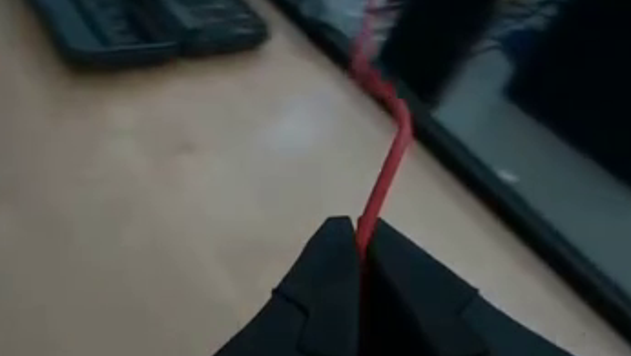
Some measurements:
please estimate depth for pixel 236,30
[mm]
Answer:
487 millimetres.
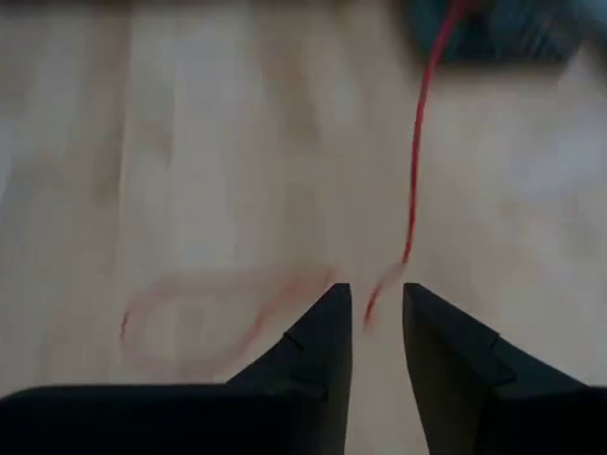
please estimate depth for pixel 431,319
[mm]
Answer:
79 millimetres.
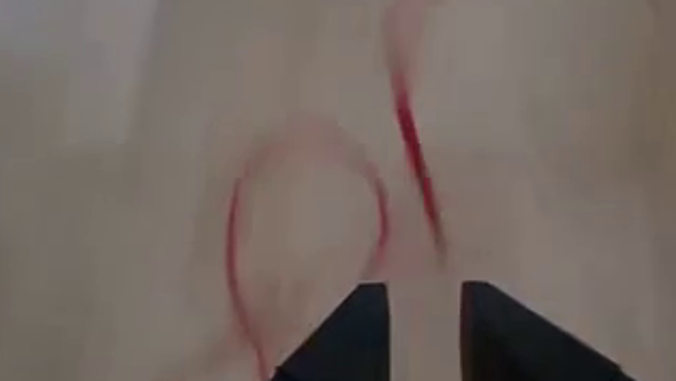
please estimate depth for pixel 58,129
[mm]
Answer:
328 millimetres.
